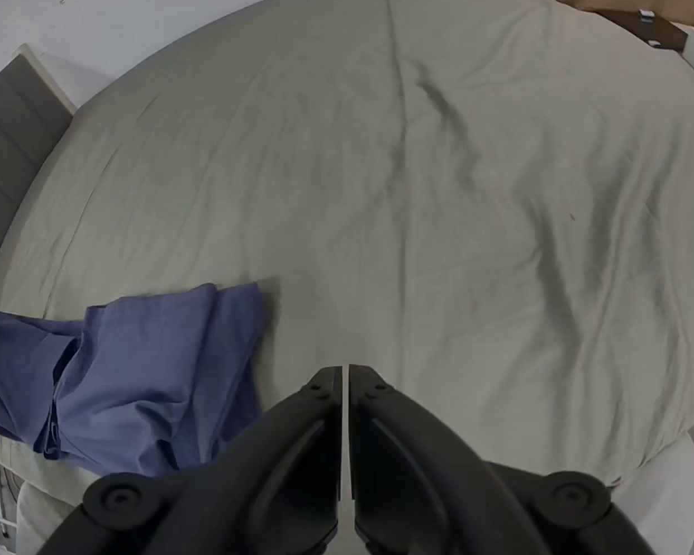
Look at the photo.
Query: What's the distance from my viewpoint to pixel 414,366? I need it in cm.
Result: About 19.0 centimeters
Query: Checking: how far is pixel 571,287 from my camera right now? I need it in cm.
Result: About 18.2 centimeters
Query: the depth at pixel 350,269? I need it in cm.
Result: About 22.9 centimeters
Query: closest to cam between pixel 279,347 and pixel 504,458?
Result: Pixel 504,458
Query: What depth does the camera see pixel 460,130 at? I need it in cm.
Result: About 25.9 centimeters
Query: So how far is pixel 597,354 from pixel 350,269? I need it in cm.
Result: About 18.2 centimeters
